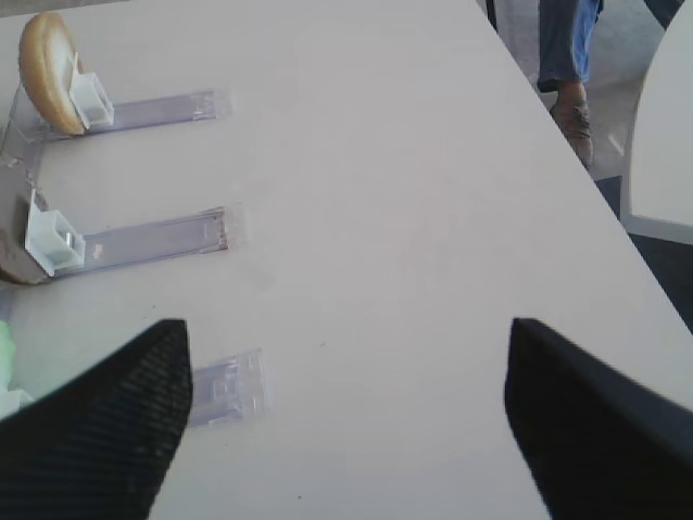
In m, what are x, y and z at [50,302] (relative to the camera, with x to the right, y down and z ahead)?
(-0.202, 0.029, 0.368)

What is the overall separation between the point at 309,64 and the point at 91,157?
216mm

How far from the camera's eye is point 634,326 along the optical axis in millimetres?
343

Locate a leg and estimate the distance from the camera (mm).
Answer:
(563, 53), 1418 mm

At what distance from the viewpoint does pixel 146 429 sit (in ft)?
0.330

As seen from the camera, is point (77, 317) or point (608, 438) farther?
point (77, 317)

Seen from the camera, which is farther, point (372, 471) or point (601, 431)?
point (372, 471)

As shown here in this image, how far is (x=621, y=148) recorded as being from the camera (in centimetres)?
145.2

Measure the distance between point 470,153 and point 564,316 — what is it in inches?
6.21

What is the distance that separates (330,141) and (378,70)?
107 mm

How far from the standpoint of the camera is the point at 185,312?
14.15 inches

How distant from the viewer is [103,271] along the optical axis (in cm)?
38.0

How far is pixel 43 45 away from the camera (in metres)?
0.390

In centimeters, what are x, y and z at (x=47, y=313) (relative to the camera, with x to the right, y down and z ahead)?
(-20.2, 3.6, 36.3)

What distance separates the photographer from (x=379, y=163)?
0.433 metres

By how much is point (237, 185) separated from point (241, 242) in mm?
59

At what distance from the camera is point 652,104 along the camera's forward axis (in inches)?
22.02

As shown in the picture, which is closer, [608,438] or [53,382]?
[608,438]
